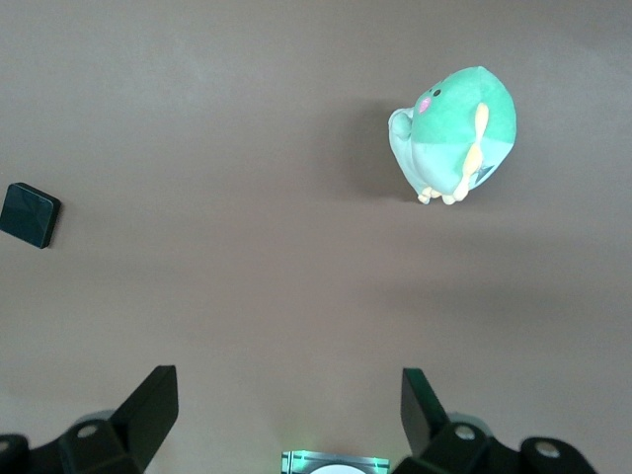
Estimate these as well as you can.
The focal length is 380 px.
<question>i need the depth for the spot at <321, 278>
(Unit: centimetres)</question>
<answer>The depth is 59.8 centimetres.</answer>
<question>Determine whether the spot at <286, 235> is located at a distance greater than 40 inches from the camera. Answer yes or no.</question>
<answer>no</answer>
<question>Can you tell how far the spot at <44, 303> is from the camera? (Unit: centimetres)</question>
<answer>About 63.4 centimetres.</answer>
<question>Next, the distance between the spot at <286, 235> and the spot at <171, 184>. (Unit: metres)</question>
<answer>Close to 0.190 metres.</answer>
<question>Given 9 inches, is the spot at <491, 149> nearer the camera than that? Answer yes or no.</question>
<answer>no</answer>
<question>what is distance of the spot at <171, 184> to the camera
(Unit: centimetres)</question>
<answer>57.5 centimetres or so.</answer>
